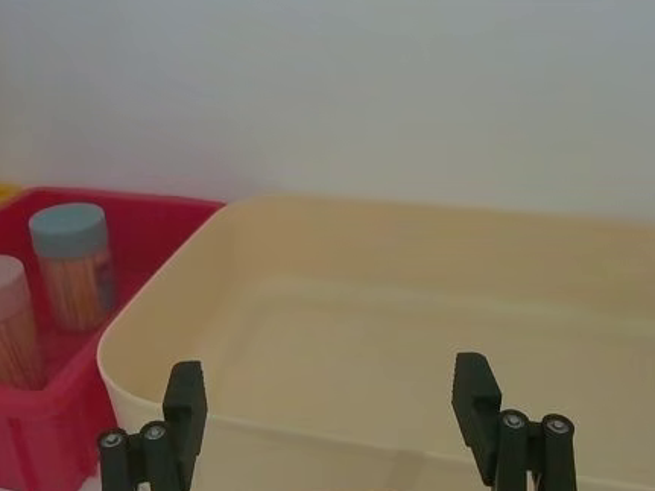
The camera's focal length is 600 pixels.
From where this photo was taken, how far away is the cream tray near (424, 338)? If it isn't there, say "none". About 42.6 cm from the camera.
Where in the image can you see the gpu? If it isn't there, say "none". none
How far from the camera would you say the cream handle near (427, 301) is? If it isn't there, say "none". none
What's the range from the camera to point (383, 278)? Somewhere near 46.7 cm.
Point (324, 101) nearer to the lens than point (69, 447)? No.
